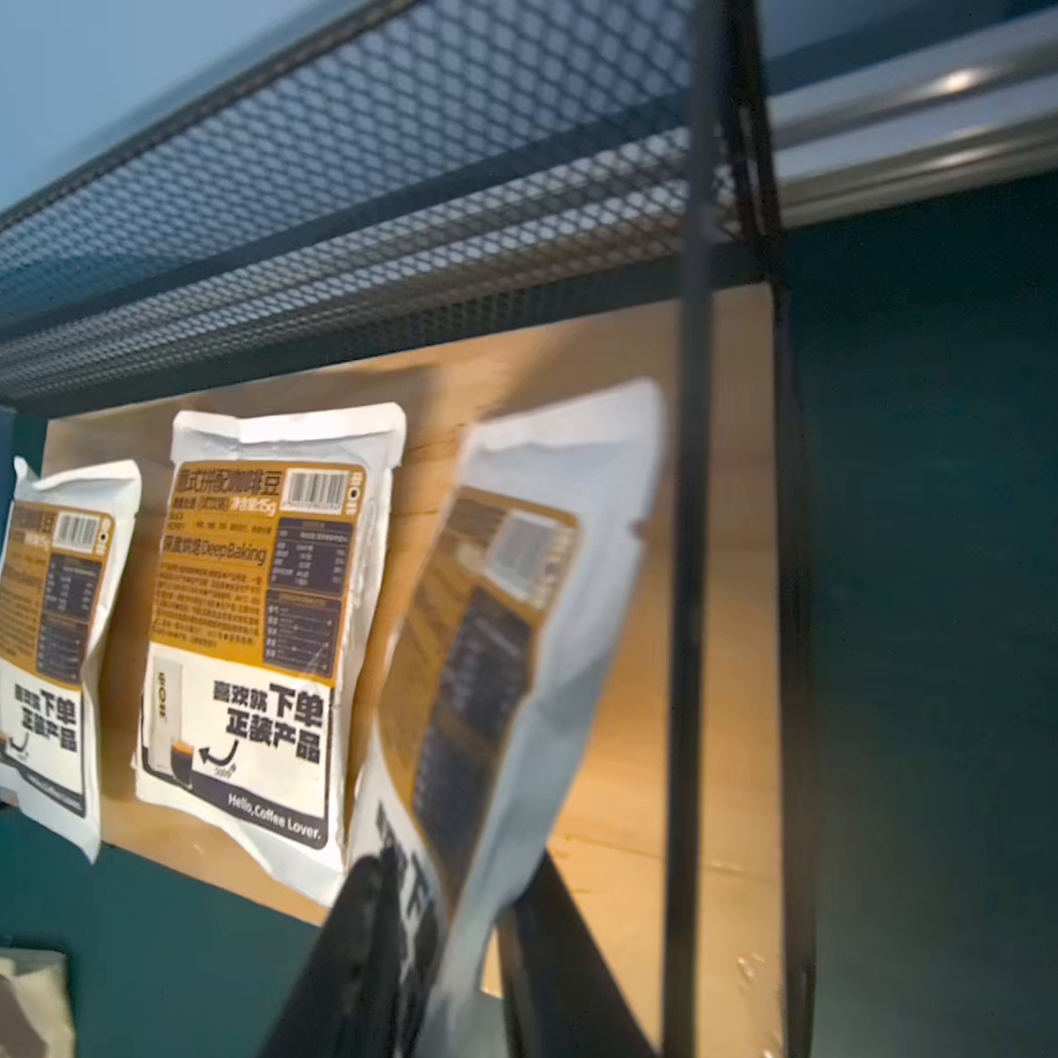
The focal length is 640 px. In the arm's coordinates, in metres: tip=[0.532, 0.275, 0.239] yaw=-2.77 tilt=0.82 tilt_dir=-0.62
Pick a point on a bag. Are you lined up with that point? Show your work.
Bag: pixel (279, 502)
Where the gripper would land, going straight down: (573, 834)
Gap right in the picture ~ -0.079 m
Gap up in the picture ~ 0.079 m
Picture right, in the arm's axes = (cos(yaw), sin(yaw)) = (cos(-2.77), sin(-2.77)) = (-0.932, -0.363)
Picture up, in the arm's axes = (-sin(yaw), cos(yaw)) = (0.363, -0.932)
Move = gap right * picture right + gap up * picture up = -0.079 * (-0.932, -0.363) + 0.079 * (0.363, -0.932) = (0.102, -0.045) m
Goal = tip + move = (0.532, 0.275) + (0.102, -0.045) = (0.634, 0.230) m
Length of the move = sqrt(0.102**2 + (-0.045)**2) = 0.111 m
Lined up (within 0.02 m)? 0.111 >= 0.02, so no
